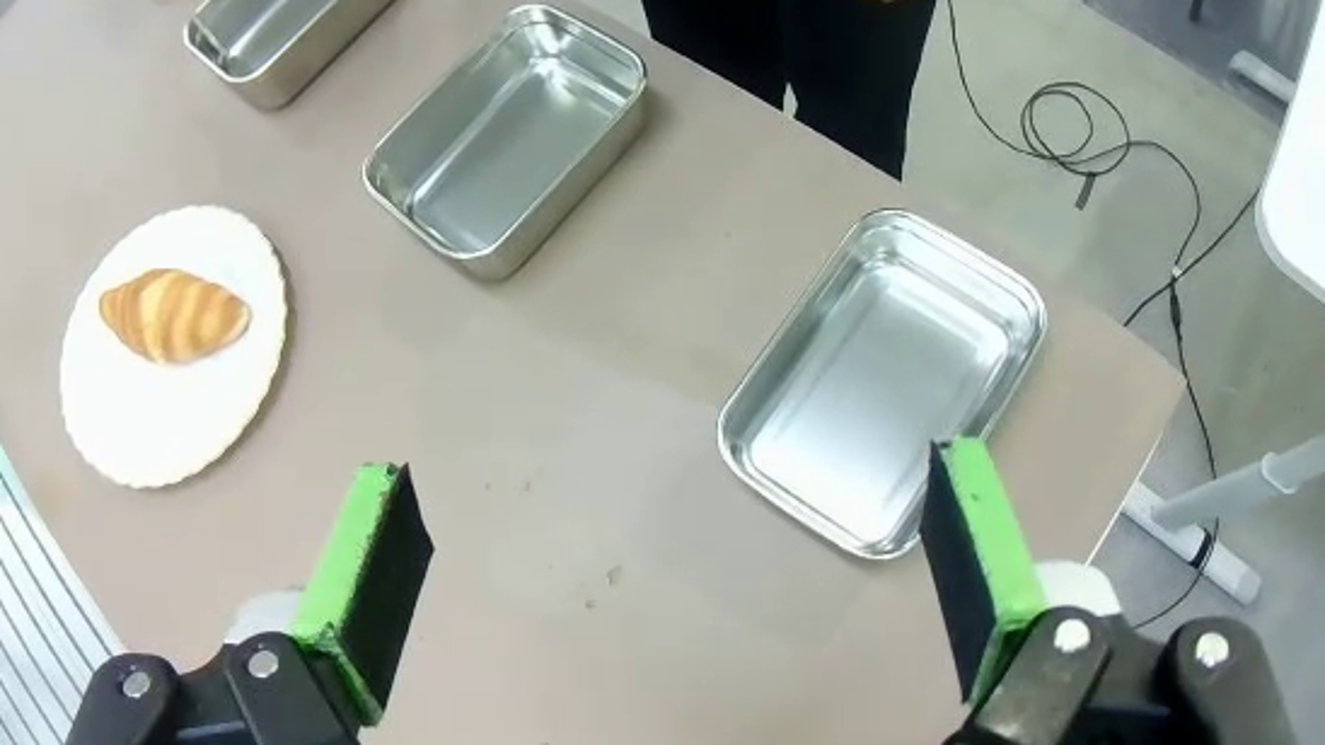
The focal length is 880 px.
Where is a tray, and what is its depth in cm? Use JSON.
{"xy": [504, 148], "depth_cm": 62.5}
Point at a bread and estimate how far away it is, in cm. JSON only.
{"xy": [170, 315], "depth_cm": 56.8}
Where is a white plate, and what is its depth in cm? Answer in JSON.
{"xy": [148, 424], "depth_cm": 57.1}
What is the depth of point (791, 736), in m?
0.444
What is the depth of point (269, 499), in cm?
54.4
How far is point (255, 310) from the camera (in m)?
0.589
